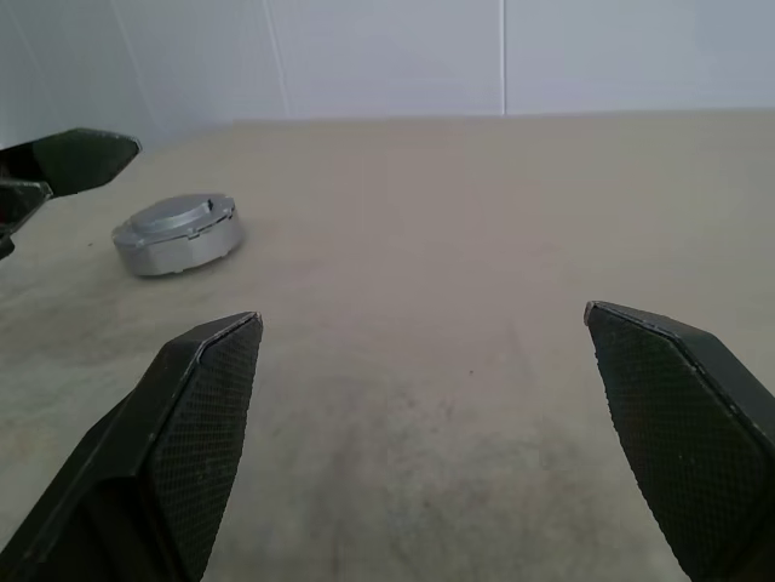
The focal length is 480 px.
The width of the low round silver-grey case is 8 cm.
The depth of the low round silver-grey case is 32 cm.
